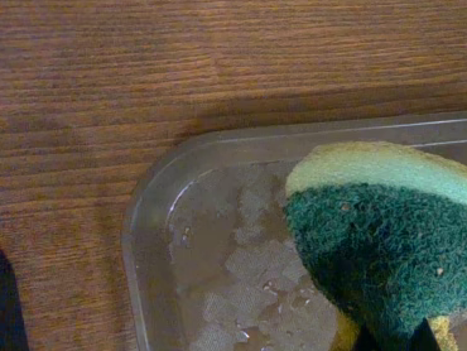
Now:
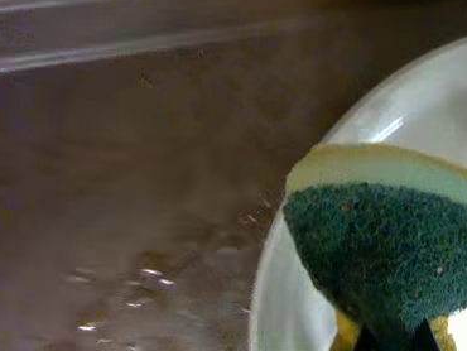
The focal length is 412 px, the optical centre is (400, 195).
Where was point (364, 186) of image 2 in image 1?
moved
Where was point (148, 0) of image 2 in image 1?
[330, 130]
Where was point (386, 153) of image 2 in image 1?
moved
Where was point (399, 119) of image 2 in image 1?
hidden
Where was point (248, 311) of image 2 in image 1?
hidden
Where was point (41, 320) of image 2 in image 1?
[241, 312]
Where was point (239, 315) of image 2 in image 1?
hidden
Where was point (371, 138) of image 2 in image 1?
hidden
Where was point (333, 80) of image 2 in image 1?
hidden
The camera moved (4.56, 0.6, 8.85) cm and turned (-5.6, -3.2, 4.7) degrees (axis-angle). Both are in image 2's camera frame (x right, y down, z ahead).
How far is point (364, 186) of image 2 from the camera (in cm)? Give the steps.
Match in image 1: it moved, so can't triangulate
Depth by eye: about 8.1 cm
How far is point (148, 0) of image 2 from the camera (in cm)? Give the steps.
Match in image 1: (330, 130)
Lens distortion: small
Corrected for the turn = (330, 130) rotated by (5.6, 3.2, -4.7) degrees = (346, 94)
Disparity in x = 346 - 148 = 198 px
Pixels from centre = 346 - 400 = -54 px
Depth = (focal length * move right - pixels from centre * move ahead) / disparity = (412 * 4.56 - (-54) * 8.85) / 198 = (1878.72 - (-477.9)) / 198 = 2356.62 / 198 = 11.9 cm
